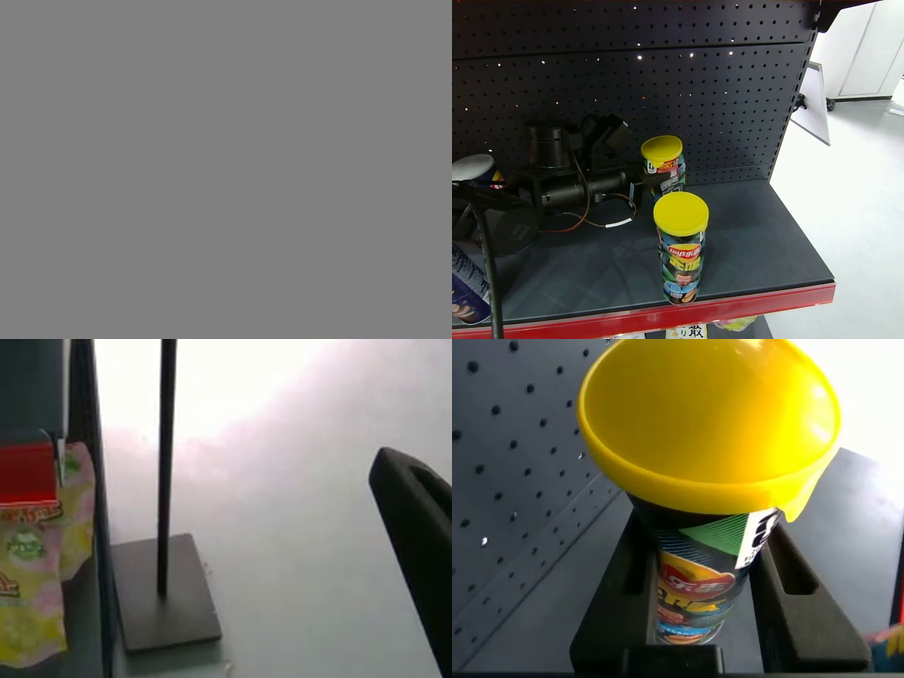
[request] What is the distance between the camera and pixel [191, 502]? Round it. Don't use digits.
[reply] one hundred forty-four centimetres
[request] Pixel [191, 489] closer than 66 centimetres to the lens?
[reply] no
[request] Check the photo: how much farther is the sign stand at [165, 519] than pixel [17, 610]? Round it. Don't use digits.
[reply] fifty centimetres
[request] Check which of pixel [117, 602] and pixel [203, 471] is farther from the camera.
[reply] pixel [203, 471]
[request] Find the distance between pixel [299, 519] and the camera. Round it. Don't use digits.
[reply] one hundred forty-five centimetres
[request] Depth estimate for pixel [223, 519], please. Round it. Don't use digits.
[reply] one hundred forty-two centimetres
